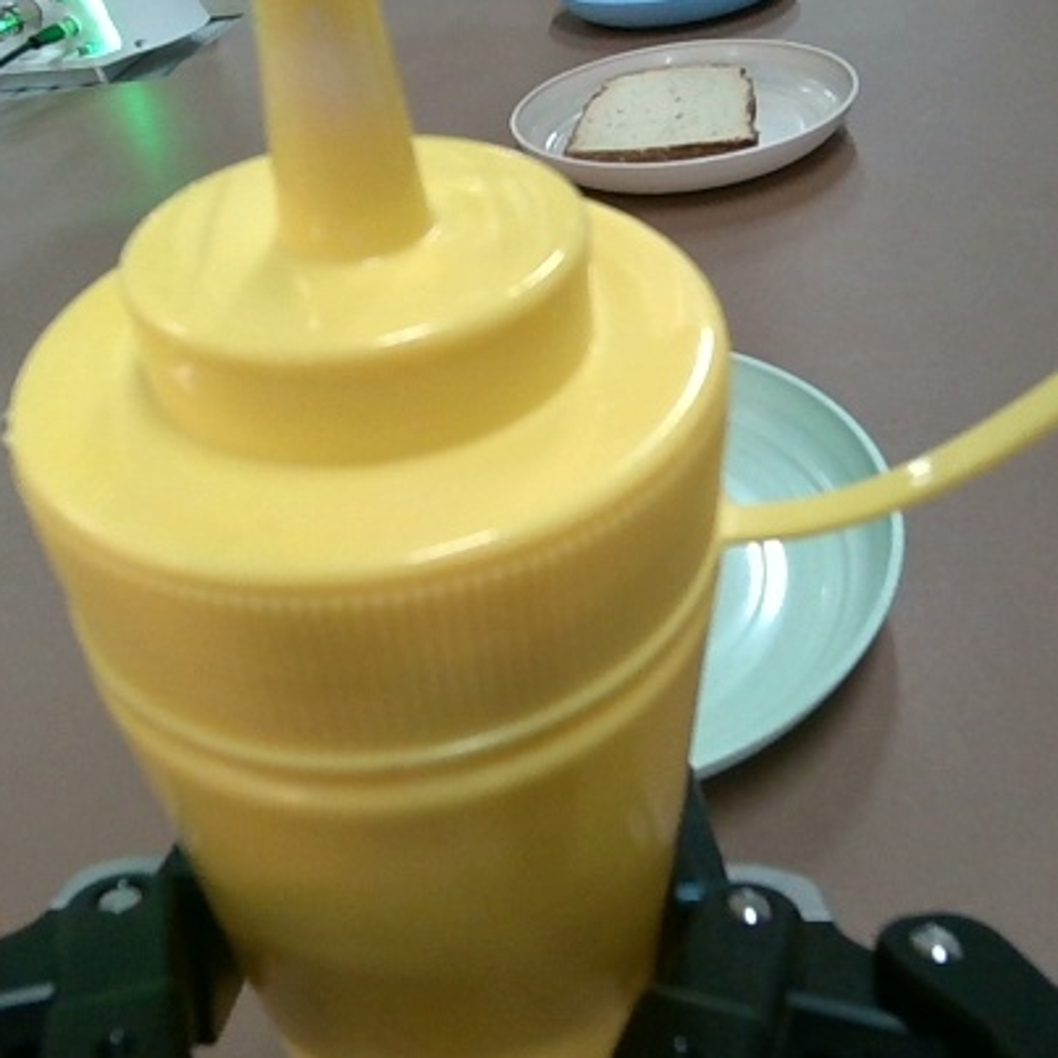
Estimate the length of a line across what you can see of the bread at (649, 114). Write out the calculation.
True span ≈ 10.2 cm
Edges: (578, 121), (753, 105)
Apparent span = √((753 − 578)² + (121 − 105)²) = 176 px
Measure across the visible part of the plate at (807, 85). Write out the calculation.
True span ≈ 19.3 cm
Edges: (515, 139), (853, 94)
Apparent span = √((853 − 515)² + (139 − 94)²) = 341 px
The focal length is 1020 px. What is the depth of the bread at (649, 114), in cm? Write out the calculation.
Depth = focal length × true span ÷ apparent span = 1020 × 10.2 ÷ 176 = 59.1 cm
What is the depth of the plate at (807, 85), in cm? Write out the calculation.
Depth = focal length × true span ÷ apparent span = 1020 × 19.3 ÷ 341 = 57.7 cm
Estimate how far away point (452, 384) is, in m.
0.071
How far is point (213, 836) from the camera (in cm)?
9.0
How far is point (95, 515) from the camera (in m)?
0.069
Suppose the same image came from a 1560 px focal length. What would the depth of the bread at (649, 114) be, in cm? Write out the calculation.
Depth = focal length × true span ÷ apparent span = 1560 × 10.2 ÷ 176 = 90.4 cm
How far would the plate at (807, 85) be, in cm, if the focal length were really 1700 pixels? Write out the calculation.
Depth = focal length × true span ÷ apparent span = 1700 × 19.3 ÷ 341 = 96.2 cm
